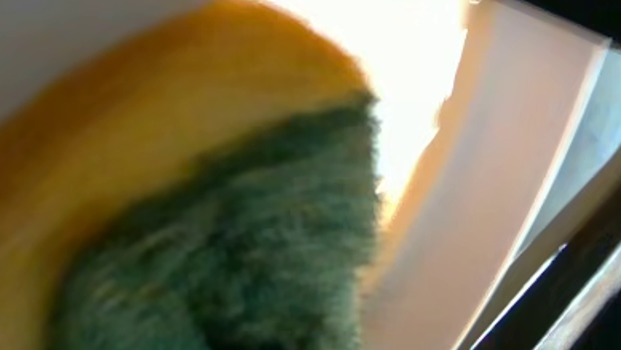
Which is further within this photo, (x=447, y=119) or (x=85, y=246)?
(x=447, y=119)

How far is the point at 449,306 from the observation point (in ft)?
0.437

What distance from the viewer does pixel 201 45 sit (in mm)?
69

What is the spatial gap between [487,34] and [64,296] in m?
0.092

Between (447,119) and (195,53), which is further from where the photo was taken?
(447,119)

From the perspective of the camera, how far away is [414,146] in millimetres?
108

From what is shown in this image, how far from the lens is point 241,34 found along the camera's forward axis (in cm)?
7.4

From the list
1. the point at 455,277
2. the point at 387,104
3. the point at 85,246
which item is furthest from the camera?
the point at 455,277

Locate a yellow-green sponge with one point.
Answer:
[133, 274]

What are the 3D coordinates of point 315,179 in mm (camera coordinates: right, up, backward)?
(1, -1, -75)

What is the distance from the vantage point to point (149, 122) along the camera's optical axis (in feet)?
0.207

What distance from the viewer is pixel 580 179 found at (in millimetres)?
198

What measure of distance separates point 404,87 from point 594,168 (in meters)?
0.139

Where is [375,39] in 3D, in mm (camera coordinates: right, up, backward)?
(11, 23, -90)

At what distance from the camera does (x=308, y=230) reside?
2.90 inches

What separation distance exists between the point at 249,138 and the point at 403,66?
4.0cm

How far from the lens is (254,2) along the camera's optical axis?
0.077 metres

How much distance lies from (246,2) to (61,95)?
0.099ft
